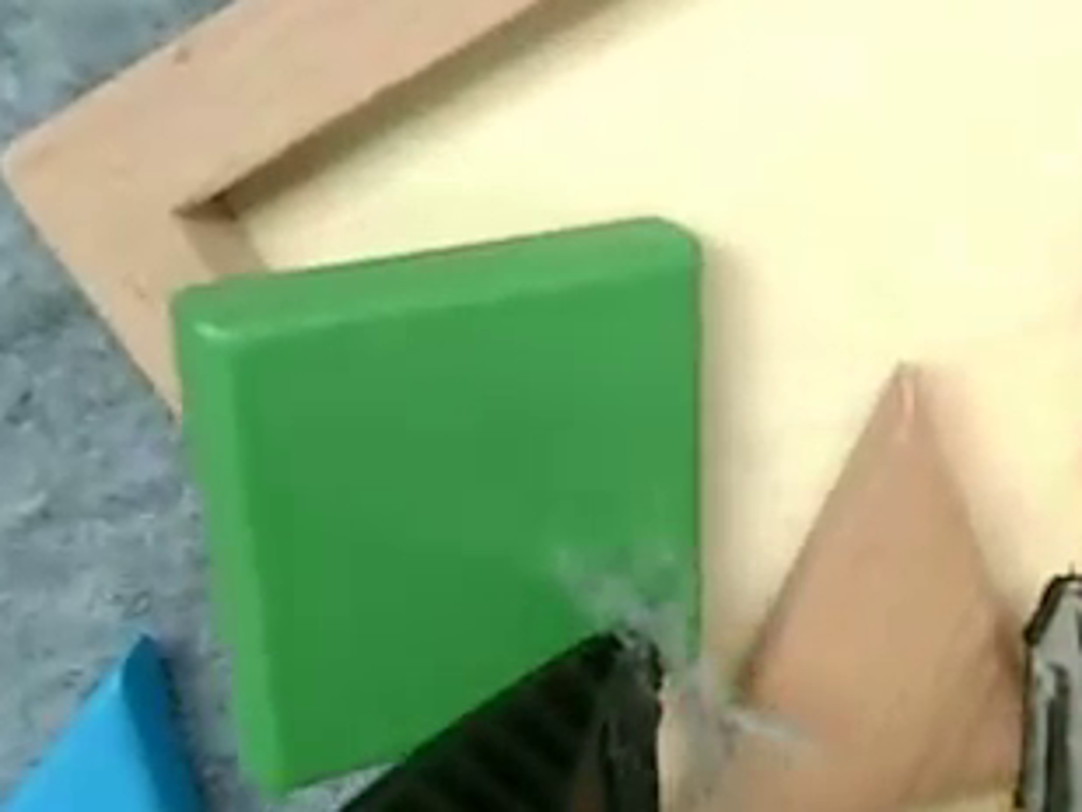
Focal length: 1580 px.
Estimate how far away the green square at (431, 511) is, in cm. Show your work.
Actual size ≈ 3.5 cm
Opposite edges: (207, 544), (699, 473)
Apparent size = √((699 - 207)² + (544 - 473)²) = 497 px
Distance from the camera = focal length · actual size / apparent size = 1580 · 3.5 / 497 = 11.1 cm
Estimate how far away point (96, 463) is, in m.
0.13
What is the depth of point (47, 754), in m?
0.13
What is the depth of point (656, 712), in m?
0.12
